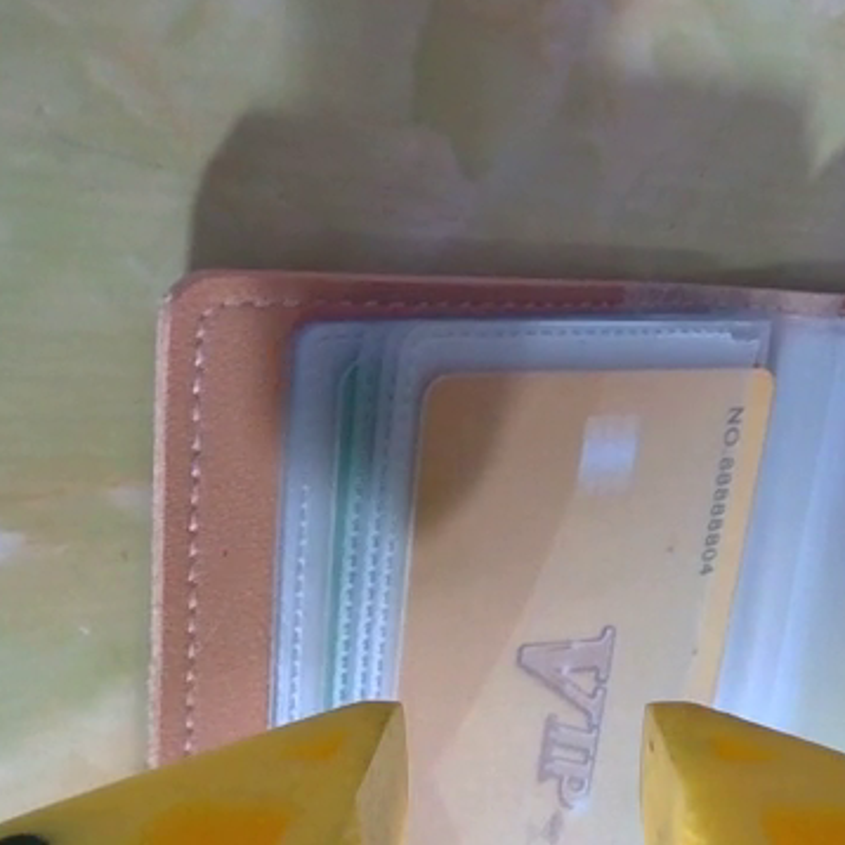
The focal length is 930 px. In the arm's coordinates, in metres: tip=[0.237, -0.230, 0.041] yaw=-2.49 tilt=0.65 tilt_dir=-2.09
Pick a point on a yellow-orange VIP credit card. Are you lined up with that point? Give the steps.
Yellow-orange VIP credit card: at (586, 565)
Where the gripper would land if lowered straight down: (444, 624)
Gap right in the image ≈ 0.020 m
Gap up in the image ≈ 0.003 m
Image right, in the arm's axes = (cos(yaw), sin(yaw)) = (cos(-2.49), sin(-2.49)) = (-0.795, -0.606)
Image up, in the arm's axes = (-sin(yaw), cos(yaw)) = (0.606, -0.795)
Move = gap right × image right + gap up × image up = 0.020 × (-0.795, -0.606) + 0.003 × (0.606, -0.795) = (-0.014, -0.015) m
New position = tip + move = (0.237, -0.230) + (-0.014, -0.015) = (0.223, -0.245) m
Distance to move = √((-0.014)² + (-0.015)²) = 0.021 m
Lined up (within 0.02 m)? 0.021 ≥ 0.02, so no
